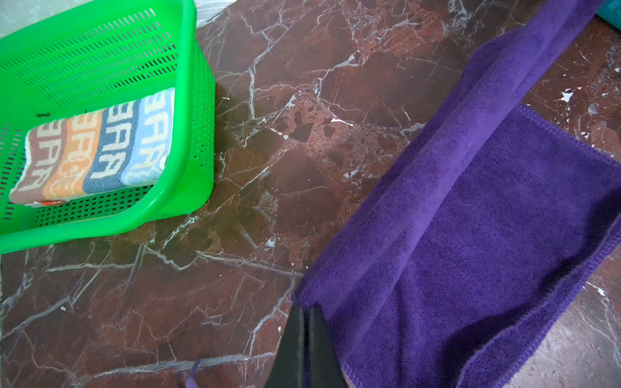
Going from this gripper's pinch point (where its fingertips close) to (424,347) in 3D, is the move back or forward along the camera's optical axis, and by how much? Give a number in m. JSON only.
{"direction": "forward", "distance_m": 0.085}

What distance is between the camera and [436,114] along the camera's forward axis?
236 mm

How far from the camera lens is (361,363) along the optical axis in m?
0.19

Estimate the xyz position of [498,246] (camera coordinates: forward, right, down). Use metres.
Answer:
(0.188, 0.163, 0.044)

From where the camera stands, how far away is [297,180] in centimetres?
25.3

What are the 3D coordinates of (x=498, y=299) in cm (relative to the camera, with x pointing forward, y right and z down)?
(17.9, 15.5, 8.2)

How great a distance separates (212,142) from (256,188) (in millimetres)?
78

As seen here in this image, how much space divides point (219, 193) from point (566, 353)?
0.35 metres

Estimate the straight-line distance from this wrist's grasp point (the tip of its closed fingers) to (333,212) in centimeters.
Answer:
14.6

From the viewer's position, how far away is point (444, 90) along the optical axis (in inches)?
9.63

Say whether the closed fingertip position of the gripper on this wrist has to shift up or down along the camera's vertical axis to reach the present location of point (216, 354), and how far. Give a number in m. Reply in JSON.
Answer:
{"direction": "down", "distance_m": 0.103}

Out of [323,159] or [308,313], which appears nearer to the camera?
[308,313]

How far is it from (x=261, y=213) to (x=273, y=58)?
20.9cm

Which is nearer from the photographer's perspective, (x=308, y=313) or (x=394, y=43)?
(x=308, y=313)

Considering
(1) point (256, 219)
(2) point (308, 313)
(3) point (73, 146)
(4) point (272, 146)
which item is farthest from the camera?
(3) point (73, 146)

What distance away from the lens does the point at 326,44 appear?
0.30 metres

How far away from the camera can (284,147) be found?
268 millimetres

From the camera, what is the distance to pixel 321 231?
0.761 feet

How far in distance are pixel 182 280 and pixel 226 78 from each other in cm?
25.9

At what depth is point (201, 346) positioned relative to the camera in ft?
0.74

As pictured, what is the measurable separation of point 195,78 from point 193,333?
0.25m

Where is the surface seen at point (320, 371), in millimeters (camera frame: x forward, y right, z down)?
(60, 3, 46)

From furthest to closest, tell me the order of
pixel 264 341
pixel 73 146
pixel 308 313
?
pixel 73 146, pixel 264 341, pixel 308 313

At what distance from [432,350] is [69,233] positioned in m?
0.30

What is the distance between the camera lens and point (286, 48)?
0.31m

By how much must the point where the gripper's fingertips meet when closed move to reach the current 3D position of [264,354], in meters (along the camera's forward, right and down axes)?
(0.118, -0.043, 0.096)

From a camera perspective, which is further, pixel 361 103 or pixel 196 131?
pixel 361 103
